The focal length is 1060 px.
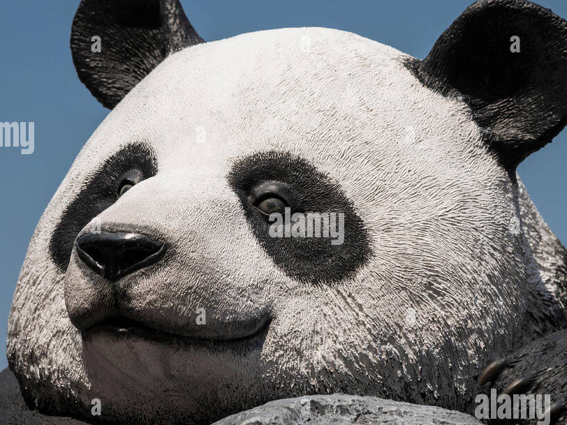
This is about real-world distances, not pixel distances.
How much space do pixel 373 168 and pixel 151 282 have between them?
0.85 m

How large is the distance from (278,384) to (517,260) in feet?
2.98

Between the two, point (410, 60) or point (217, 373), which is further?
point (410, 60)

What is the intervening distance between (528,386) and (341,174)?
2.98ft

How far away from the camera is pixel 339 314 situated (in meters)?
3.18

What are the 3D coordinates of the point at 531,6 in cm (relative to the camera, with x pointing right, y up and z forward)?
(83, 69, 355)

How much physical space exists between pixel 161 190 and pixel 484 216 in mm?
1047

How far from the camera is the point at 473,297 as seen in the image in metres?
3.27

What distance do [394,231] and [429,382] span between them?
48 centimetres

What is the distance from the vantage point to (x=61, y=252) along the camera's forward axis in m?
3.56

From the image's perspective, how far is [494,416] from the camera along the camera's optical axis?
291cm

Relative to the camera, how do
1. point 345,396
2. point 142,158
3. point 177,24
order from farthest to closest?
1. point 177,24
2. point 142,158
3. point 345,396

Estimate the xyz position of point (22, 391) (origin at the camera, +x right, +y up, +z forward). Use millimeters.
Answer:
(-911, -624, 3683)

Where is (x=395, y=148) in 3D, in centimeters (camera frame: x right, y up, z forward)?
(37, 21, 345)

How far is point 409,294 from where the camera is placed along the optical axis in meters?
3.22

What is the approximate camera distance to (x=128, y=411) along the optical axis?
3317mm

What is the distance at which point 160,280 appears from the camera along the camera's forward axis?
2975 millimetres

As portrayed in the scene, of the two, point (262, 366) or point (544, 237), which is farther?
point (544, 237)

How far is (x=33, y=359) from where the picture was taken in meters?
3.51

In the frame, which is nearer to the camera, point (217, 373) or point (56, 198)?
point (217, 373)

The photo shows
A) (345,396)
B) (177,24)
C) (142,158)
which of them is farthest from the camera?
(177,24)

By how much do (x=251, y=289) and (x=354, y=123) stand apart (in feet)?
2.37

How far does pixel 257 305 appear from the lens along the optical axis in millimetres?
3099
